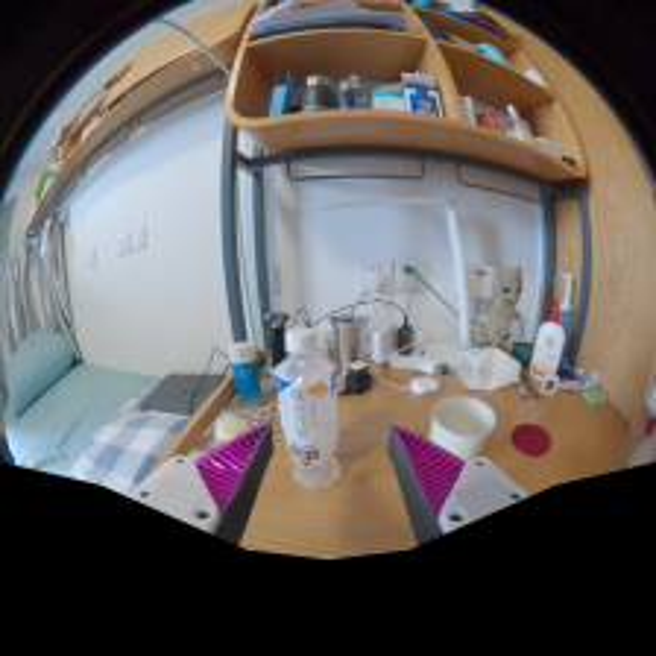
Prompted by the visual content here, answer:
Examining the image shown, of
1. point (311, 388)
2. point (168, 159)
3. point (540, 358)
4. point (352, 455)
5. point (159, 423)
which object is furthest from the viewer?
point (168, 159)

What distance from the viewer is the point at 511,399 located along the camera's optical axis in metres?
0.428

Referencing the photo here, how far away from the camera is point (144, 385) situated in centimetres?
81.6

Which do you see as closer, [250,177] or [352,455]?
[352,455]

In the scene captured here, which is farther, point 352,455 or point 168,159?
point 168,159

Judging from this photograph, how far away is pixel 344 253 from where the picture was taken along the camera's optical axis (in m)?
0.623

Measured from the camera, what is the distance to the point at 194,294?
30.34 inches

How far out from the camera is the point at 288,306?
2.217 feet

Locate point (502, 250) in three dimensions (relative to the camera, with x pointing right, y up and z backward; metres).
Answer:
(0.486, 0.215, -0.576)

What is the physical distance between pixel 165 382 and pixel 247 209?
68.3 cm

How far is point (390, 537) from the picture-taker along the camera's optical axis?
211 mm

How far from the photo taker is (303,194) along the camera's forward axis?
587 mm

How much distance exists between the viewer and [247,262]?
64.6cm

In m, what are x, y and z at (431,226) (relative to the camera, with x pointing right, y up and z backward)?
(0.261, 0.254, -0.582)

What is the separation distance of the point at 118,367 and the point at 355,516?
4.126ft

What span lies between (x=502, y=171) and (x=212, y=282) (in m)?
0.924

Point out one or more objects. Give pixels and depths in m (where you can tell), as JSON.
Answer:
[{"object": "wooden desk", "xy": [352, 505], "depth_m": 0.267}, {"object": "red round lid", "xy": [531, 440], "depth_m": 0.301}, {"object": "clear plastic water bottle", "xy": [308, 417]}, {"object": "white cup", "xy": [464, 429]}, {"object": "bed", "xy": [74, 411]}, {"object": "white spray bottle", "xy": [549, 355]}]

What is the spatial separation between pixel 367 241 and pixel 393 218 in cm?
9.2
